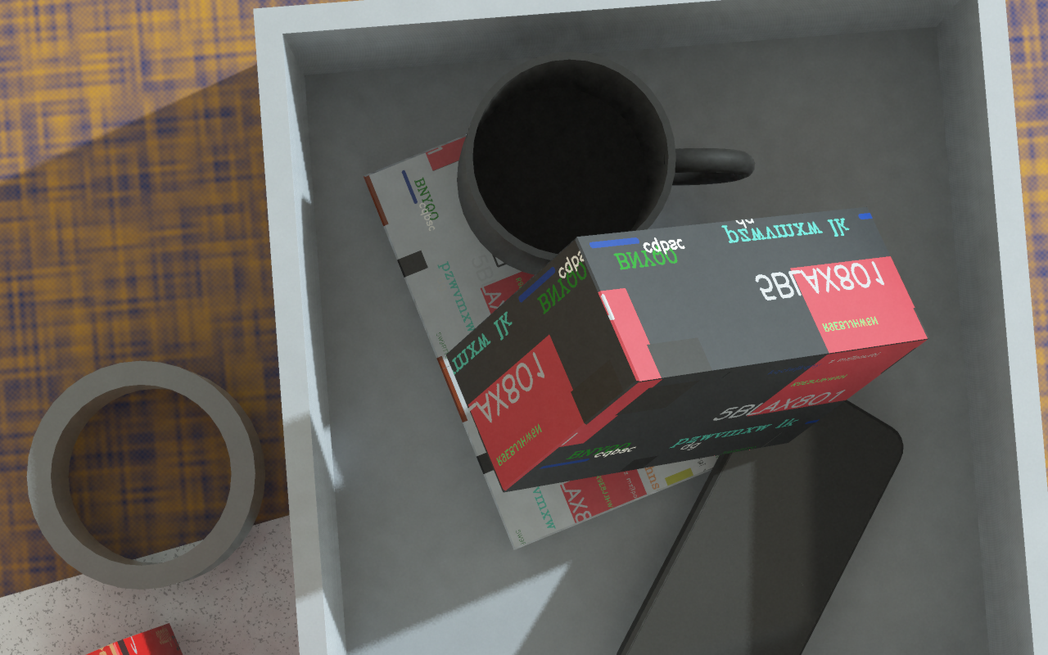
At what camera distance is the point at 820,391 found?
3.885 feet

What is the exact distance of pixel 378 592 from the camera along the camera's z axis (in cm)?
128.5

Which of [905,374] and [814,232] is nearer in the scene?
[814,232]

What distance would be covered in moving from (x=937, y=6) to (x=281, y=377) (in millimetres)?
318

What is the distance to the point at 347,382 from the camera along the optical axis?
50.80 inches

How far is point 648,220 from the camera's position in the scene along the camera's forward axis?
1167mm

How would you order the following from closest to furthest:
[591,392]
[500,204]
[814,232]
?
[591,392] → [814,232] → [500,204]

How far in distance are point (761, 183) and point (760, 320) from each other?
18.2cm

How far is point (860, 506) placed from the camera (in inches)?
49.65

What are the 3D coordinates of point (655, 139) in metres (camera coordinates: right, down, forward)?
(0.053, -0.076, 1.202)

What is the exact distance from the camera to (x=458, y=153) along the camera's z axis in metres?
1.258

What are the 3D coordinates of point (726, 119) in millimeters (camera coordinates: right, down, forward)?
(89, -91, 1297)

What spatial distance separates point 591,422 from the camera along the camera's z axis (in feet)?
3.601

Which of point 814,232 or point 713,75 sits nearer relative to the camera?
point 814,232

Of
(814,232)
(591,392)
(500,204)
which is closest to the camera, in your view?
(591,392)

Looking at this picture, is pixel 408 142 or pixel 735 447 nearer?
pixel 735 447

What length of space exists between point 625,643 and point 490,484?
8.9 cm

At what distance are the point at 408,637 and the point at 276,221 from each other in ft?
0.696

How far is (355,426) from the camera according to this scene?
1289 mm

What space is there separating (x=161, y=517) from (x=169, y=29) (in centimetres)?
21.4

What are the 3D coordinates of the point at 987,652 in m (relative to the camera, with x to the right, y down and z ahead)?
(0.201, 0.141, 1.283)

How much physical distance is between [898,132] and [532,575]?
252 millimetres

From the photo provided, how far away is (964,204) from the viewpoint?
125.5 cm
